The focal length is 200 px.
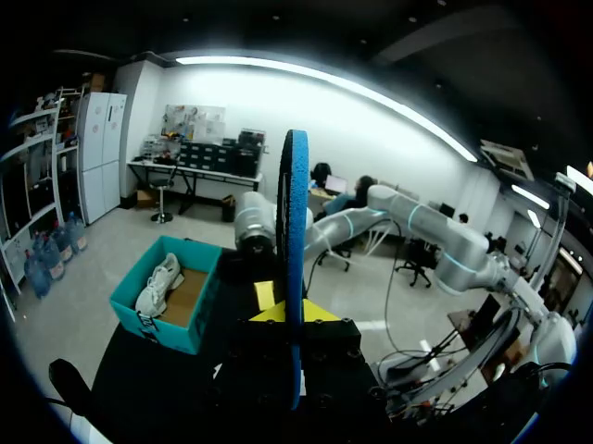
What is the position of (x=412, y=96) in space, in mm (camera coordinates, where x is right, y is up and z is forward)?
(1892, 2137, 2248)

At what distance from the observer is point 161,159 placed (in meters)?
2.433

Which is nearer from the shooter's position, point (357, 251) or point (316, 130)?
point (316, 130)

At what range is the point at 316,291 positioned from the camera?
1978mm

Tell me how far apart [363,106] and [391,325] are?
315.4 cm

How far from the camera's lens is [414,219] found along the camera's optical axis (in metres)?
0.511

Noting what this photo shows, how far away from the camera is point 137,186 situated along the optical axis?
2.668 metres

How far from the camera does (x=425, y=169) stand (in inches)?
122.49

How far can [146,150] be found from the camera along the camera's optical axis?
8.076 ft

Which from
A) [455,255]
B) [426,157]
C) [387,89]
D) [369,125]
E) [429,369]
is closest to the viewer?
[455,255]

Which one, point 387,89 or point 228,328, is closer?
point 228,328

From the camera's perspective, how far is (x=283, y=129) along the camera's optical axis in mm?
2746

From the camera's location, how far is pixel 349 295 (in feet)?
6.659

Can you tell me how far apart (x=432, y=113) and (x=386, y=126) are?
0.943 meters

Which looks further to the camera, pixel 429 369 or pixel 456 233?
pixel 429 369

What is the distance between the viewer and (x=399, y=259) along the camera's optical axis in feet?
10.176

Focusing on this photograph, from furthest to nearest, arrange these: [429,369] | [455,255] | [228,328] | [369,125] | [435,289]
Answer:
[369,125]
[435,289]
[429,369]
[228,328]
[455,255]

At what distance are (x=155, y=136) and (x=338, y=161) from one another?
3.239 metres

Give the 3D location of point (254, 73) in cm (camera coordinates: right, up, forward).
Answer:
(-67.3, 242.2, 232.5)

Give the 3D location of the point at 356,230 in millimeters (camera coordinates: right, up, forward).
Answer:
(196, -12, 627)

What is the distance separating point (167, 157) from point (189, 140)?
0.514 metres

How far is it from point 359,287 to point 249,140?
7.930ft

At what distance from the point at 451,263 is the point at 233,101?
326.4 cm
